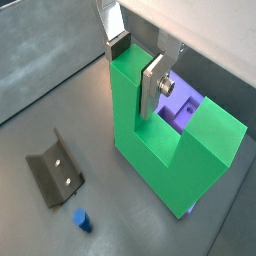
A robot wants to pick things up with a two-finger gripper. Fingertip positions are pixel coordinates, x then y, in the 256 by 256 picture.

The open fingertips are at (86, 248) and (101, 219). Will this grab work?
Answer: No

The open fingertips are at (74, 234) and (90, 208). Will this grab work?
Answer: Yes

